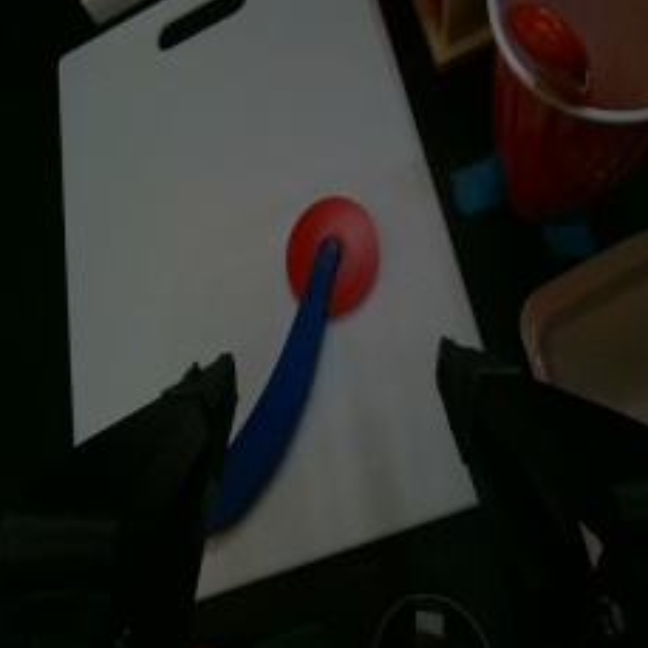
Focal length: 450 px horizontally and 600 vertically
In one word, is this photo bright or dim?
Dim
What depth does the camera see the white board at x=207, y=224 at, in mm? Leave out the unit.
311
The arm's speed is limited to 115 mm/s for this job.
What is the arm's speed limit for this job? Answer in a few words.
115 mm/s
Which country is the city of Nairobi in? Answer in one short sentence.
Nairobi is in Kenya.
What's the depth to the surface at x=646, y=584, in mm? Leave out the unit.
70
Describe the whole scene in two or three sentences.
A utensil with a blue handle and a round red end lies on a pale cutting board, between two dark gripper fingers. To the right are a red cup with a white rim holding a red object, some pieces of blue tape and part of a pinkish-tan tray. The surface around the board is dark.
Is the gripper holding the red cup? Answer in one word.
No
